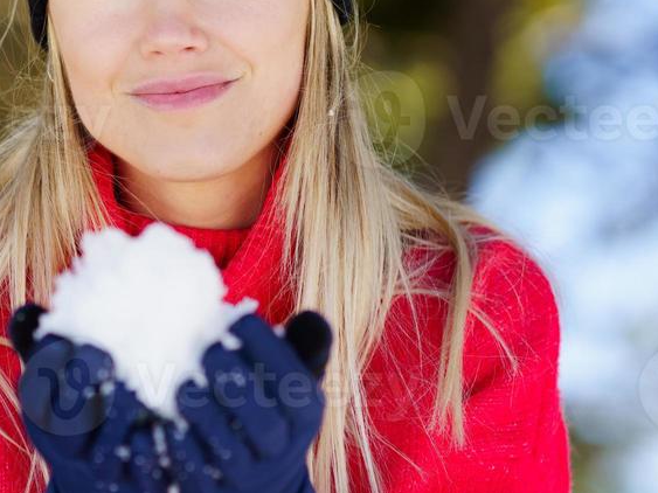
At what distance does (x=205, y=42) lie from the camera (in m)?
2.39

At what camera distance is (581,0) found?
28.6 feet

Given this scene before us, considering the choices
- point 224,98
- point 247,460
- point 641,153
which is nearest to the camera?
point 247,460

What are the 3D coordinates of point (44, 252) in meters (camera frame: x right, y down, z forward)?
(-0.45, 0.01, 2.62)

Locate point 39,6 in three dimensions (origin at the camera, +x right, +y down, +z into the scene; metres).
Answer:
(-0.49, -0.41, 2.76)

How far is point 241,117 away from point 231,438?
2.30 ft

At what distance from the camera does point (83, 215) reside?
8.60 ft

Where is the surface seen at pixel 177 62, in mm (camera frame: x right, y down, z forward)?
(-219, -267, 2380)

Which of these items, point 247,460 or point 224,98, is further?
point 224,98

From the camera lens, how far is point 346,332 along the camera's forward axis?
8.46 ft

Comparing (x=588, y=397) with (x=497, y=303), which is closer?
(x=497, y=303)

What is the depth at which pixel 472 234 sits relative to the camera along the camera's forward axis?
2820 millimetres

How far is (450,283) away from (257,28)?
0.54 metres

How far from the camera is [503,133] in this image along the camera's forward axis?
771 cm

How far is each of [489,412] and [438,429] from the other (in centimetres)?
10

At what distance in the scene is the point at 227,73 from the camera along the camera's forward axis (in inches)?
95.3

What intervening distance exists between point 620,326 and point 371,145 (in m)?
7.20

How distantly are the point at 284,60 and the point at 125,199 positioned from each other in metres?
0.38

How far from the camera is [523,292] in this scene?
2.69 m

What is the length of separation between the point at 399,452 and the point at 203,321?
0.70 meters

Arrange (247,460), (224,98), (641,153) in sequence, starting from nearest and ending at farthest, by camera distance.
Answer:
(247,460) → (224,98) → (641,153)

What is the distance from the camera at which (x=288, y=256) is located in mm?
2576
